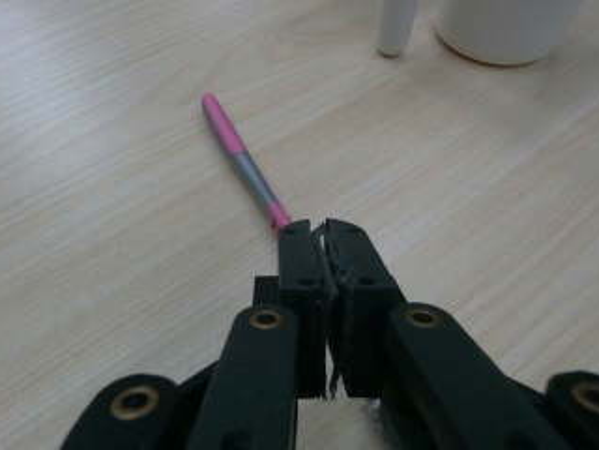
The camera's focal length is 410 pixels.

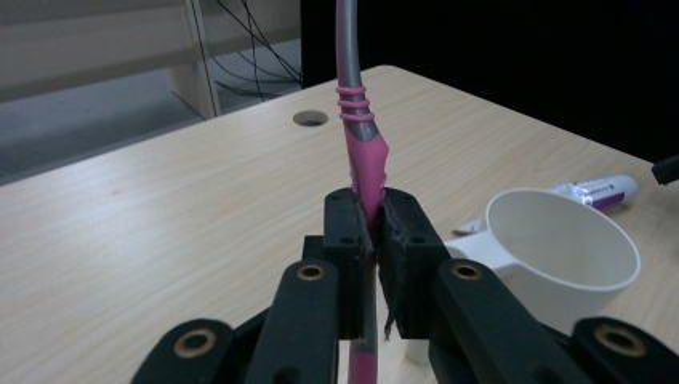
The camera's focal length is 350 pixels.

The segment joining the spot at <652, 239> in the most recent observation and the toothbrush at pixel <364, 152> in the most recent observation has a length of 37.4 centimetres.
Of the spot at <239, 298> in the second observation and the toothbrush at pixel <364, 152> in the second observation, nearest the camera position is the toothbrush at pixel <364, 152> in the second observation.
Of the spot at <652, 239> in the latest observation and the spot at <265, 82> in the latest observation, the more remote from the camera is the spot at <265, 82> in the latest observation.
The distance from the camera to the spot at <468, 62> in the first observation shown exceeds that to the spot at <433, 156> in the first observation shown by 4.1 centimetres.
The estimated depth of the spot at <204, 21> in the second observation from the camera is 149.1 centimetres.
